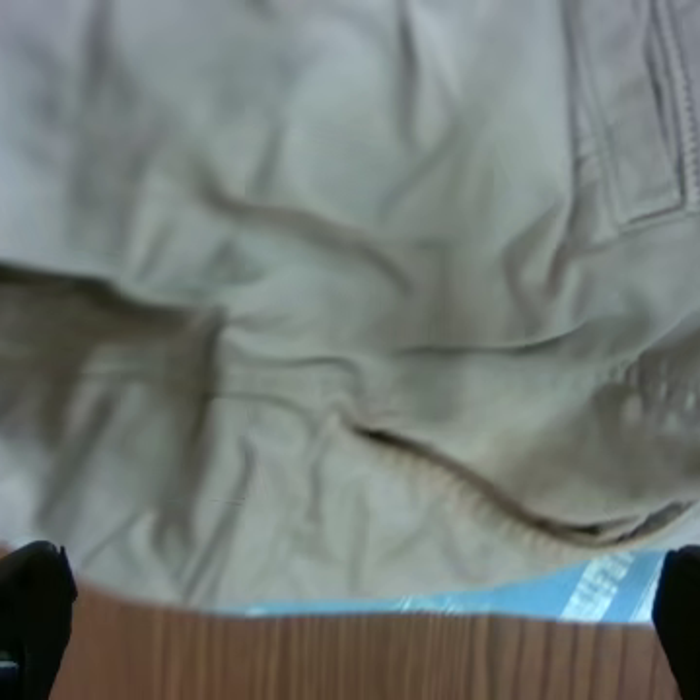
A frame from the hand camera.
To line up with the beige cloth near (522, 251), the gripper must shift right.
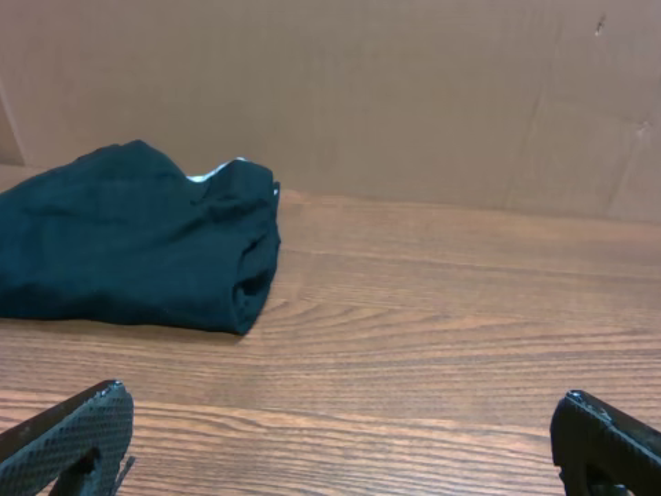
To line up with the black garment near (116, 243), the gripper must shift left.
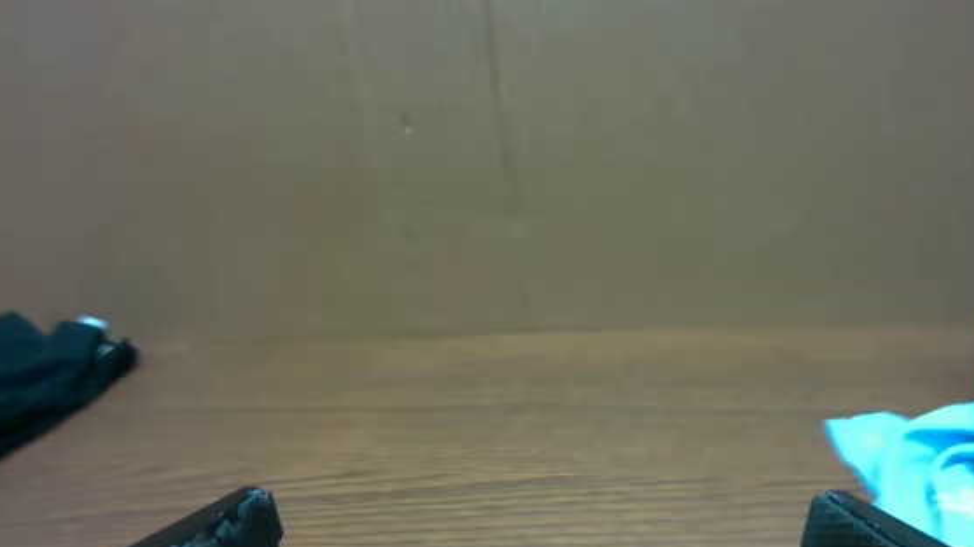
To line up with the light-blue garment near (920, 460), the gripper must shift right.
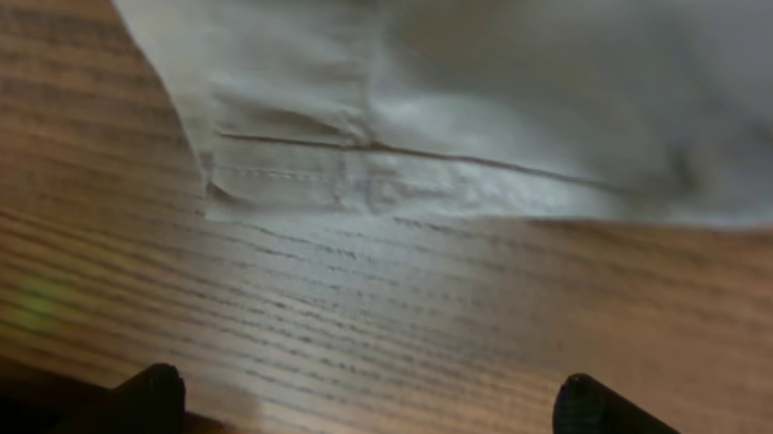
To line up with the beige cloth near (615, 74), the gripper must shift right.
